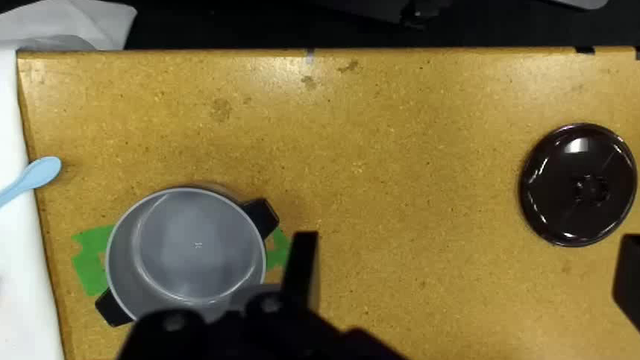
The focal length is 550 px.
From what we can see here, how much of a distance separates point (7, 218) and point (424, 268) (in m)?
0.373

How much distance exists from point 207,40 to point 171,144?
2.570ft

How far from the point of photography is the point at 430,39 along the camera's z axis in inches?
49.22

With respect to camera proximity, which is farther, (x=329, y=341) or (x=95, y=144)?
(x=95, y=144)

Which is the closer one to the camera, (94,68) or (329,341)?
(329,341)

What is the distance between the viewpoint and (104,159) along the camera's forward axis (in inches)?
19.47

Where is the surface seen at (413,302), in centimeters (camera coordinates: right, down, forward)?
(9.3, 12.2, 53.3)

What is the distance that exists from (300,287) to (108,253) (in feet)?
1.199

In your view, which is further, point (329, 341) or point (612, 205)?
point (612, 205)

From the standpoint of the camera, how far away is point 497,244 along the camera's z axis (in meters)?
0.530

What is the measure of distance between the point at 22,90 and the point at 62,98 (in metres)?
0.031

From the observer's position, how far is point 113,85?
0.485 meters

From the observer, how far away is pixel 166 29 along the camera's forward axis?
3.980 ft

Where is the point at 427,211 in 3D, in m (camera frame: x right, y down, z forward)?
(0.104, 0.030, 0.521)

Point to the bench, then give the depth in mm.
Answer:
[414,212], 520 mm

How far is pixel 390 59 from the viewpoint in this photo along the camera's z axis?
1.624 ft

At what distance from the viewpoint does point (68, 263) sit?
507 millimetres

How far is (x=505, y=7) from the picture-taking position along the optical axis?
1.251 metres
